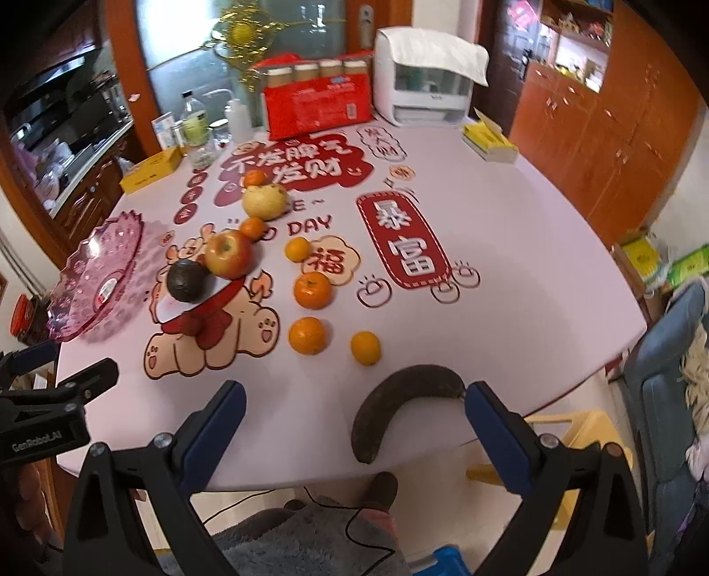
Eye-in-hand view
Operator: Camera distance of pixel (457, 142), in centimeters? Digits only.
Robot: 57.7
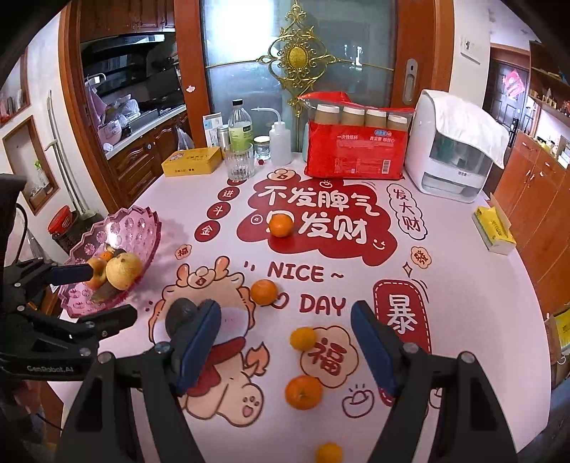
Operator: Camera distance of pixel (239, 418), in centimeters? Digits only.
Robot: 20.4
